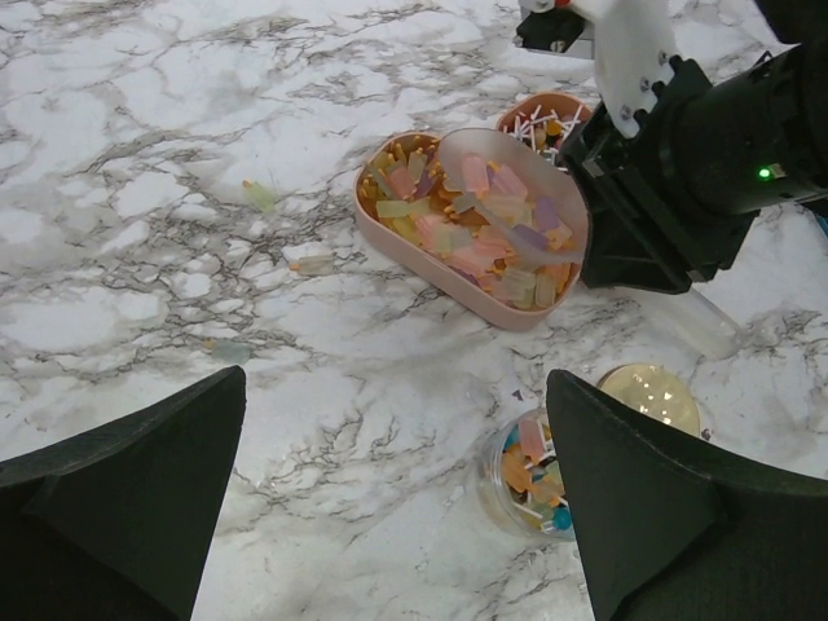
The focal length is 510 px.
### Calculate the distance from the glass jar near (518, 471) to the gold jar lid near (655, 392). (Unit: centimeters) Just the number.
13.3

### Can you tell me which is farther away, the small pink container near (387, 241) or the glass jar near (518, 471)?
small pink container

